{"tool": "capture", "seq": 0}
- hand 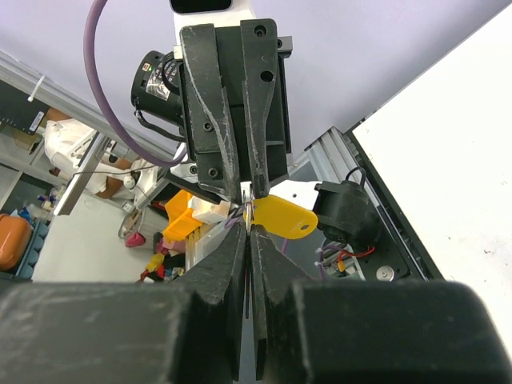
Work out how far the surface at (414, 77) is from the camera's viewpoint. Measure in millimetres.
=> 685
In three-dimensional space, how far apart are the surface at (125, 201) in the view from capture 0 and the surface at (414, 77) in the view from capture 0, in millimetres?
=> 2676
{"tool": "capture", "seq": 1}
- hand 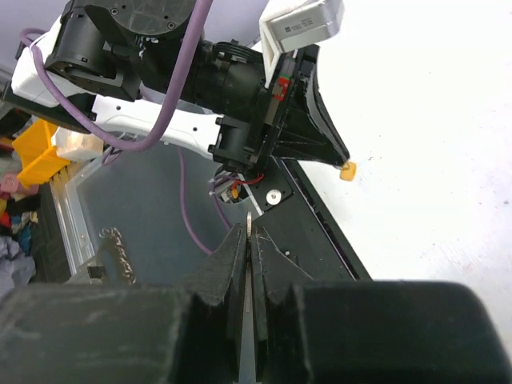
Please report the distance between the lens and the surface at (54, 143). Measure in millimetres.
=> 750
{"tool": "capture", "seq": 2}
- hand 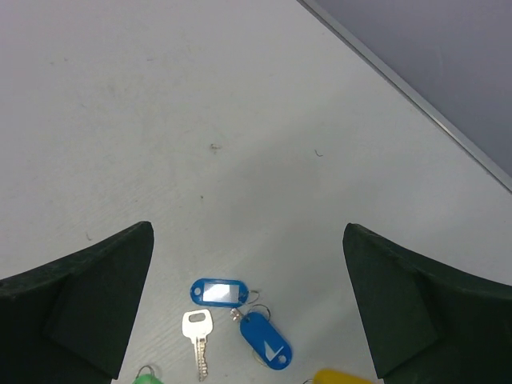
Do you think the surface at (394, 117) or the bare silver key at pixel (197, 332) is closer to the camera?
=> bare silver key at pixel (197, 332)
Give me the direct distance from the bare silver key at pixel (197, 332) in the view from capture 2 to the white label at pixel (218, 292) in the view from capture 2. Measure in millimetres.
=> 35
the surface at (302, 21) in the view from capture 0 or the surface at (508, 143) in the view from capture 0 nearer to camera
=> surface at (508, 143) in the view from capture 0
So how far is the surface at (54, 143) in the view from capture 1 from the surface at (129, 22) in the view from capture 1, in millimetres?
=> 689
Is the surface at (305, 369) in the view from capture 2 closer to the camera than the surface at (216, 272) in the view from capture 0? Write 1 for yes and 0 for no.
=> 0
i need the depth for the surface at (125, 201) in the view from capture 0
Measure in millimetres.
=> 2860
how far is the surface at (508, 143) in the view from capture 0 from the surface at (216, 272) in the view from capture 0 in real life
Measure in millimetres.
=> 544
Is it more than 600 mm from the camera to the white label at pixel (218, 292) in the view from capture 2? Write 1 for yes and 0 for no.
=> 0
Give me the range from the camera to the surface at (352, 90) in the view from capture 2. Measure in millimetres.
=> 320
